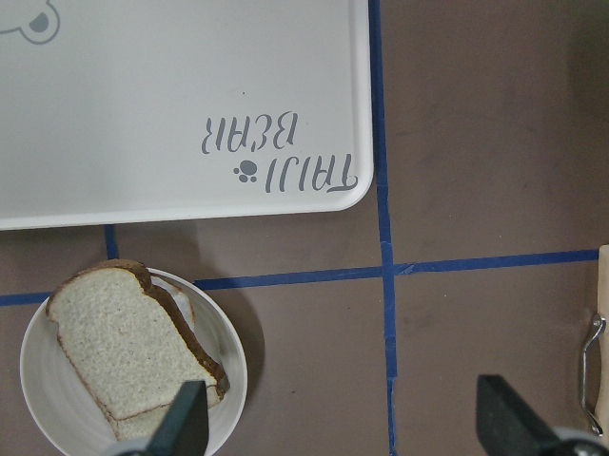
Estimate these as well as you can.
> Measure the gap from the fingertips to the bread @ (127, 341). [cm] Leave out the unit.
26.8
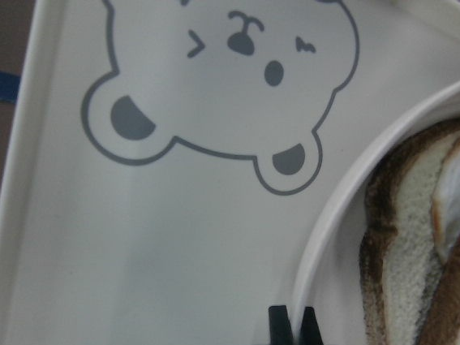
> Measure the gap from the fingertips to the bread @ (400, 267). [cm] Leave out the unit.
5.6
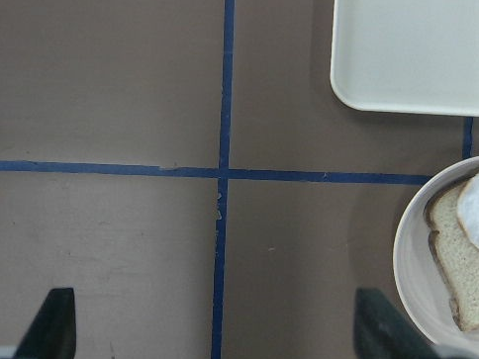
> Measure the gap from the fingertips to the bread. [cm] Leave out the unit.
39.0
